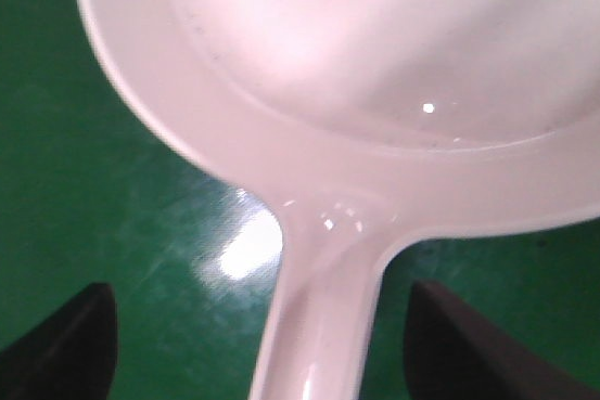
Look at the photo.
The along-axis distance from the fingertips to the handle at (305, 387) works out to 0.02 m.
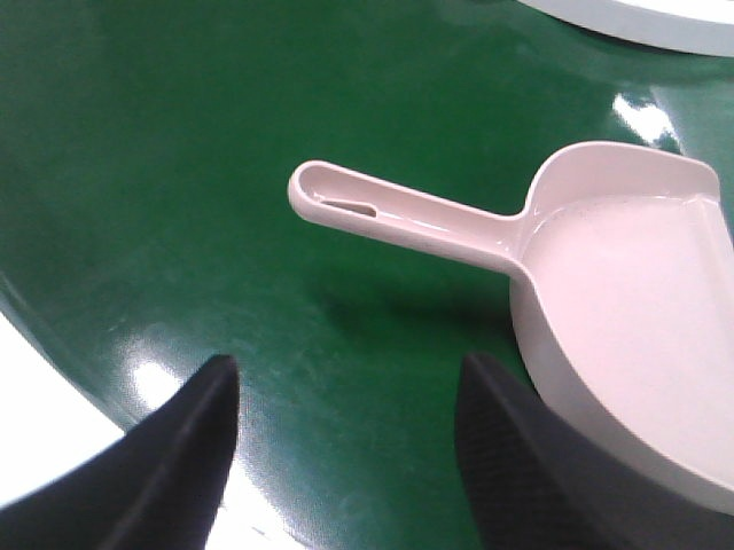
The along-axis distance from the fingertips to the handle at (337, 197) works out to 0.16 m.
